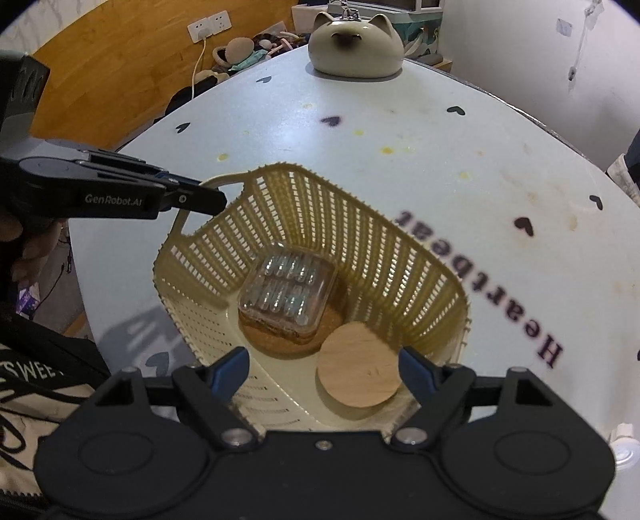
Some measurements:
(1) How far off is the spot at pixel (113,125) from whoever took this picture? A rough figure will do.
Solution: 759 mm
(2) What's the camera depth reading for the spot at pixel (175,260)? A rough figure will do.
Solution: 204 mm
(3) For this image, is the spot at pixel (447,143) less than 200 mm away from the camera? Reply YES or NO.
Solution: NO
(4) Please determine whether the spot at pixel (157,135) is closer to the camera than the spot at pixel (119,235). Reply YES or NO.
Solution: NO
